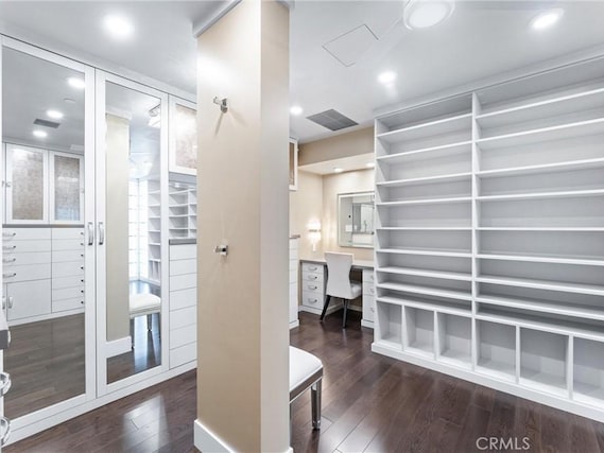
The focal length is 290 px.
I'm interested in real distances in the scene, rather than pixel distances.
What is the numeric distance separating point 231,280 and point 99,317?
1305 mm

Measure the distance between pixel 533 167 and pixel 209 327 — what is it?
105 inches

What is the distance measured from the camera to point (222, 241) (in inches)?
64.5

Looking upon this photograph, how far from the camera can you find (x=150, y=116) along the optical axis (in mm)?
2479

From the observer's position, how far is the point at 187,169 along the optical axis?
266 centimetres

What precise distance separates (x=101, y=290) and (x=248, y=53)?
6.36 feet

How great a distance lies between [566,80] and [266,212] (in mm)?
2690

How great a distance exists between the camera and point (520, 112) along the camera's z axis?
95.5 inches

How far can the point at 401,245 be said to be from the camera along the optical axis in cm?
334

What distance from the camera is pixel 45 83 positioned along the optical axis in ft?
6.54

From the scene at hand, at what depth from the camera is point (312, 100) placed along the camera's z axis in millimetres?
2907

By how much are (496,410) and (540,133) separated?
214 centimetres

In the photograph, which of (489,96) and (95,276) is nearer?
(95,276)

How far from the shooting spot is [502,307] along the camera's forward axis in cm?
264

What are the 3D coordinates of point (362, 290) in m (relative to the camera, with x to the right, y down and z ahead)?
(0.82, 0.86, 3.96)

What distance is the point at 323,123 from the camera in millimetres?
3574

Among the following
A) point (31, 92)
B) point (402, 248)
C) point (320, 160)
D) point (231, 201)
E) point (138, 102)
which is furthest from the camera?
point (320, 160)

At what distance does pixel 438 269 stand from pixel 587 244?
1171 millimetres

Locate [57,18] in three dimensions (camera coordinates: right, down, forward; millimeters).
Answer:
(-1446, -1232, 1748)

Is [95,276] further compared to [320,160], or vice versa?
[320,160]

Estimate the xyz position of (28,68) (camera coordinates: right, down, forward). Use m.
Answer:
(-1.77, -1.02, 1.91)

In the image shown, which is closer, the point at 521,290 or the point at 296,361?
the point at 296,361

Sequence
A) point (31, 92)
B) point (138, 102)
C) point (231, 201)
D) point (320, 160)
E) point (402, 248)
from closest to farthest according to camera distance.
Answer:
point (231, 201)
point (31, 92)
point (138, 102)
point (402, 248)
point (320, 160)
